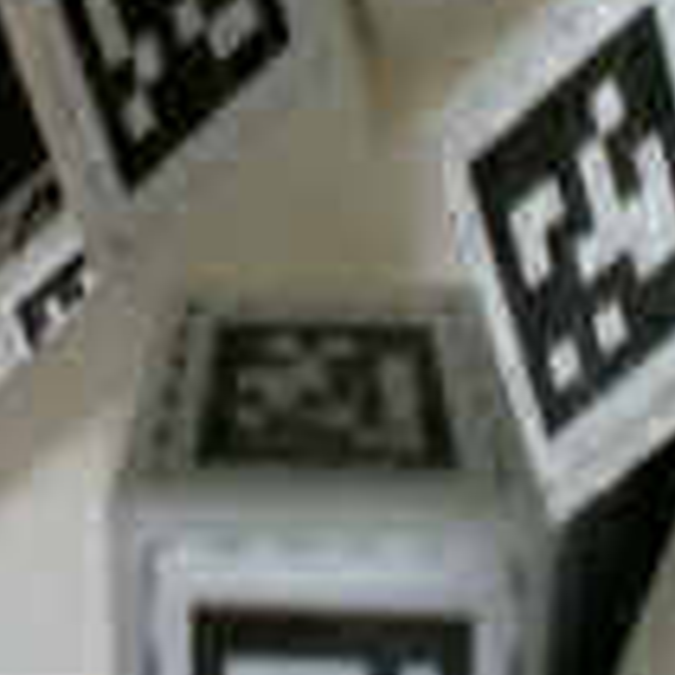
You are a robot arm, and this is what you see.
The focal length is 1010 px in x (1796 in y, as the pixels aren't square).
The point at (652, 241) is farther from the camera than the point at (408, 575) by 50 mm.
The direct distance between the point at (408, 575) and the point at (453, 395) works out to 12 mm.
The camera depth at the point at (453, 395) is 79 mm.
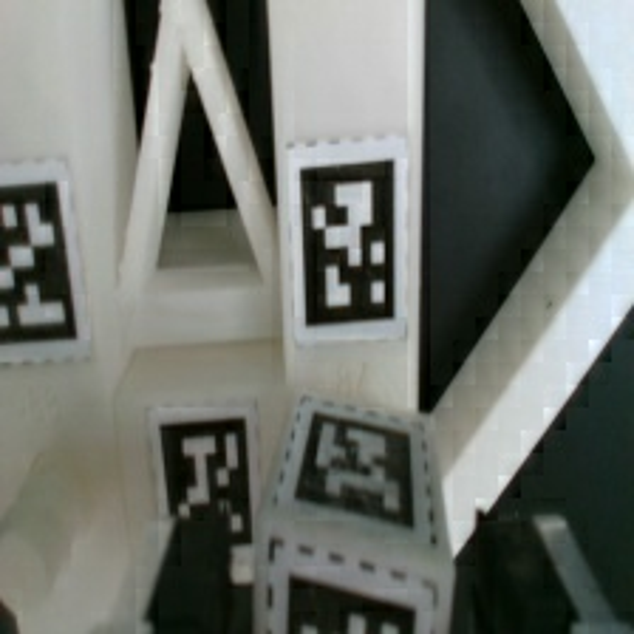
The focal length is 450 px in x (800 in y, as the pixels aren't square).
The point at (564, 140) is farther from the camera than the point at (406, 360) by 86 mm.
The direct distance between the point at (281, 91) and the point at (343, 474) works out to 46 mm.
The camera depth at the point at (564, 519) is 230 mm.
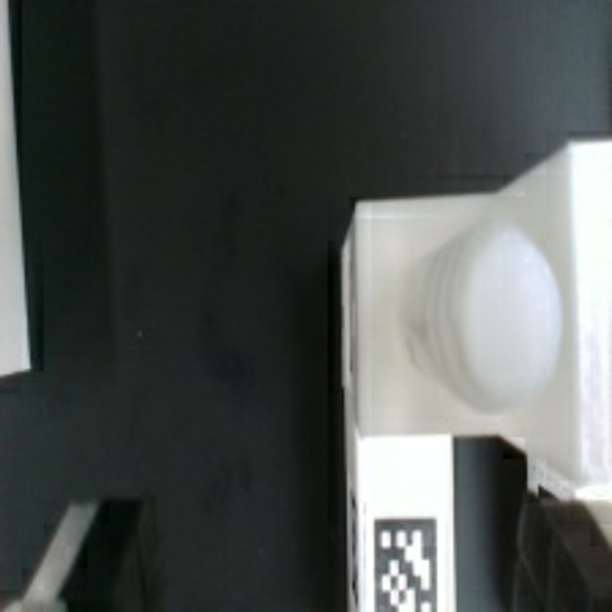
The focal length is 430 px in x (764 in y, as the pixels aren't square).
The direct distance between the point at (290, 351) and the point at (290, 504) works out to 33 mm.
The camera depth at the point at (173, 438) is 169 mm.
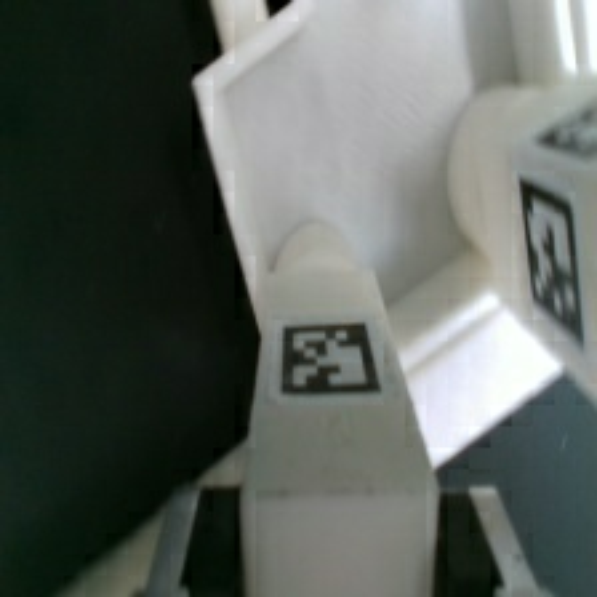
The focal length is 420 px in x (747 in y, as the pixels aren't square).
The direct distance between the point at (411, 297) and the point at (267, 467) works out to 96 mm.
The camera depth at the point at (238, 457) is 158 mm.
